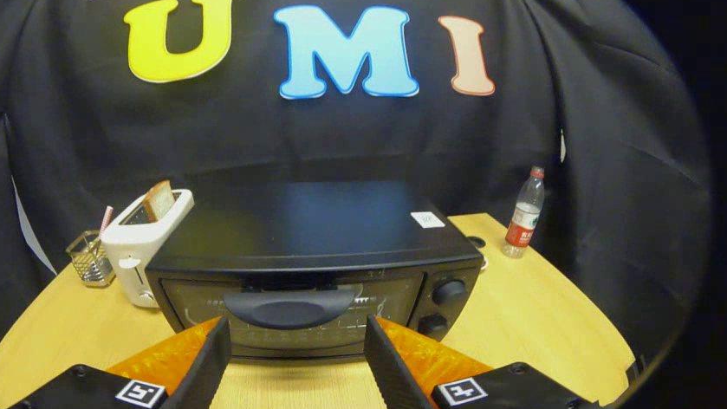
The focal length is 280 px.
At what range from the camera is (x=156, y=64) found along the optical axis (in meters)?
0.448

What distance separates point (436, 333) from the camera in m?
0.248

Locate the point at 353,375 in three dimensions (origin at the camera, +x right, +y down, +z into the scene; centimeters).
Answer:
(0.2, 22.6, 26.6)

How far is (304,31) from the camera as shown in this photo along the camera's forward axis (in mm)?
540

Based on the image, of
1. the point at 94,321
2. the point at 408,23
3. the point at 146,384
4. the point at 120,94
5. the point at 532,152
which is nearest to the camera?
the point at 146,384

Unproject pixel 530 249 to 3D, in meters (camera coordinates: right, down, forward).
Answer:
(0.424, 0.122, 0.589)

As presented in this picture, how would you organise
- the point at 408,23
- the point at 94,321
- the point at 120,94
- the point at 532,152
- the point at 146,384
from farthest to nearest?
the point at 532,152
the point at 408,23
the point at 120,94
the point at 94,321
the point at 146,384

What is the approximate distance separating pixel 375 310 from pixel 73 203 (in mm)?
871

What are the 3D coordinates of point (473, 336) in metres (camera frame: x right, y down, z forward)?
(0.172, 0.213, 0.338)

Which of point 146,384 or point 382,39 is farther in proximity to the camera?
point 382,39

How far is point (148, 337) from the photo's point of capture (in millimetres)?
244

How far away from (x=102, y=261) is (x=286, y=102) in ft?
1.849

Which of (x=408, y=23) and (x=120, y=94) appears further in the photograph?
(x=408, y=23)

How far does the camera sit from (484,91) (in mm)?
719

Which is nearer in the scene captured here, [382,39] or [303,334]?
[303,334]

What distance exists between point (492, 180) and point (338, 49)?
63.4 cm

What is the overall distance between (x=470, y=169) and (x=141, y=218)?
839 mm

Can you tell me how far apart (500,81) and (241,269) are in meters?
0.900

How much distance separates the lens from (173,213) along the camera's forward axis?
33.1 centimetres

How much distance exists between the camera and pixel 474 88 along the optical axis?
2.326ft

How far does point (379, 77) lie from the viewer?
2.080ft

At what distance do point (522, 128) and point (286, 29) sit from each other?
0.751 metres

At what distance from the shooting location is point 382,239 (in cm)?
26.0
